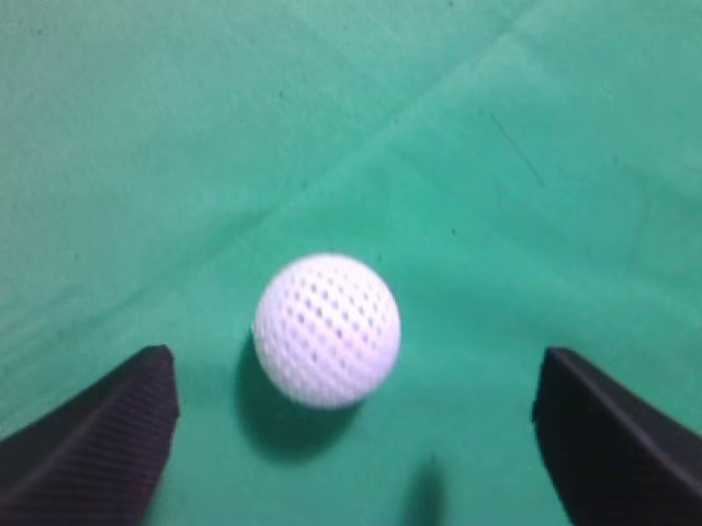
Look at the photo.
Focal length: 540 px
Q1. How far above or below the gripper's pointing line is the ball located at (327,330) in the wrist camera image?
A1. On the wrist cam picture, the ball located at (327,330) is away from where the fingers aim, vertically, by 0.7cm up.

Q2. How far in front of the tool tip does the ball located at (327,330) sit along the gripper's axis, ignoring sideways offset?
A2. The fingertips would come level with the ball located at (327,330) after a forward move of 1.2cm.

